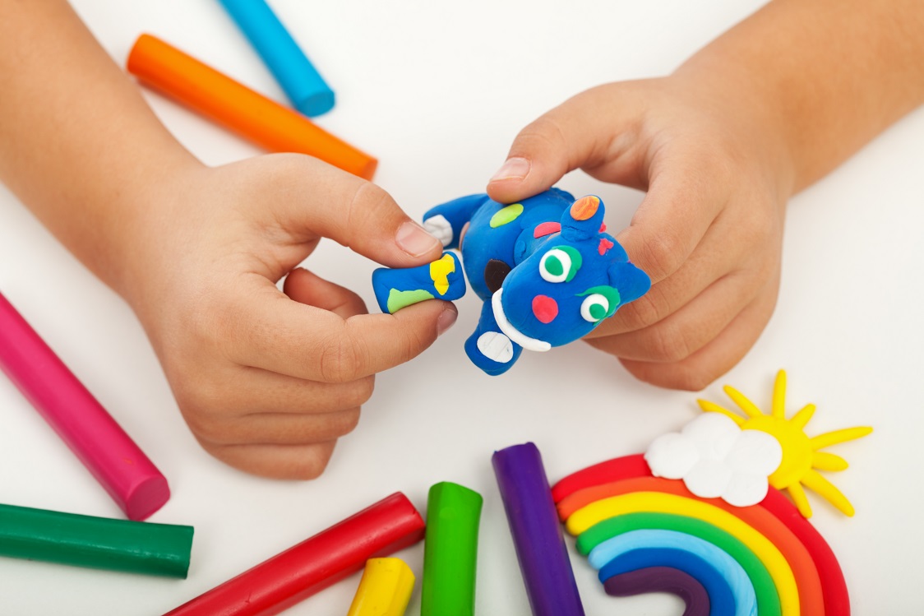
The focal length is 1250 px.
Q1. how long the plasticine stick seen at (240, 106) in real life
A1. 8.0 centimetres

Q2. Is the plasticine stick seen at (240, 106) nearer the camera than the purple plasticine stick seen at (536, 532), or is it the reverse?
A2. the purple plasticine stick

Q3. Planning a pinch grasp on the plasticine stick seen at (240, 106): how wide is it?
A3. 1.3 centimetres

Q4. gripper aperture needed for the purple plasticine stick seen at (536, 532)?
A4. 1.2 centimetres

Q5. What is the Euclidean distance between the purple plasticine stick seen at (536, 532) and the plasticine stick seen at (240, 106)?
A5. 15.5 centimetres

